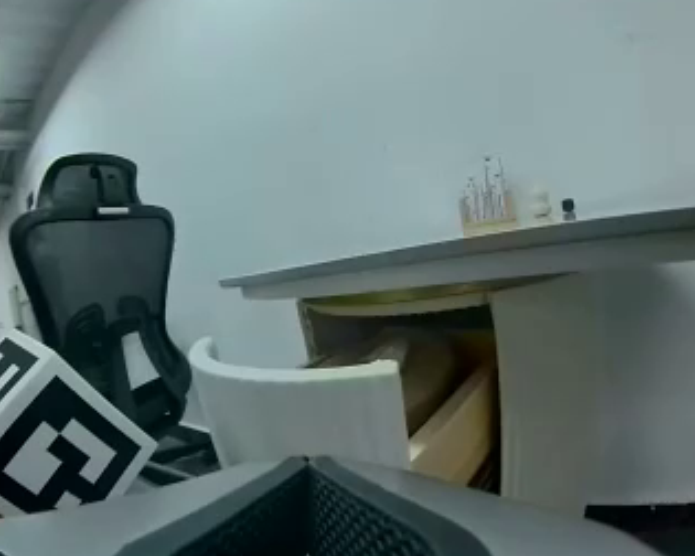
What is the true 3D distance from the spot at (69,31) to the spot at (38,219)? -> Best guess: 81.7 inches.
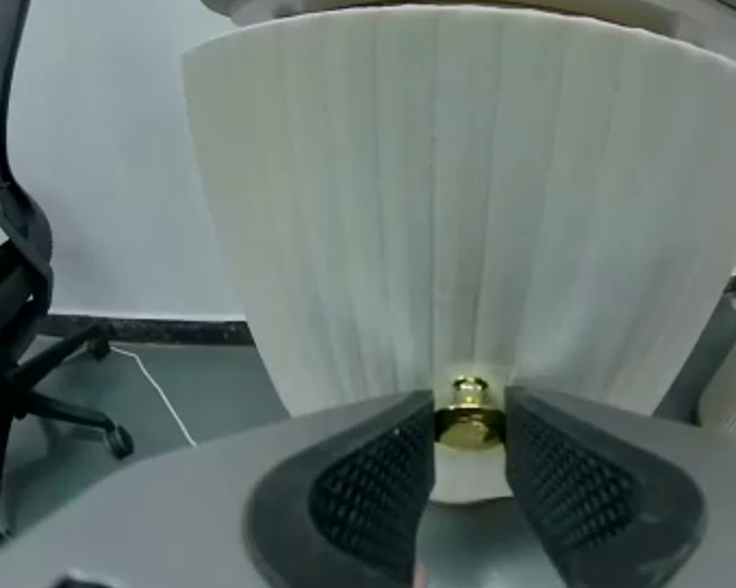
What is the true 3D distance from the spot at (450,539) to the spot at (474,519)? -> Best guess: 2.2 inches.
